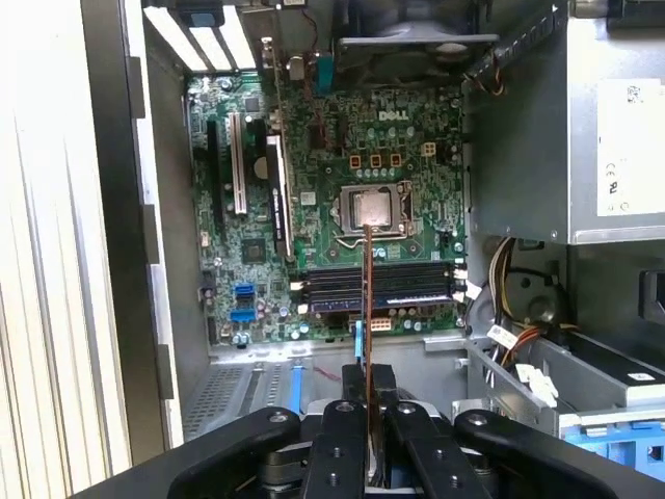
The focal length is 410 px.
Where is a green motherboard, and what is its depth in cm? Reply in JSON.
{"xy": [372, 156], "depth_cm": 36.6}
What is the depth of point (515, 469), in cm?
9.5
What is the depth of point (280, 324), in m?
0.385
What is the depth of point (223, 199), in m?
0.363
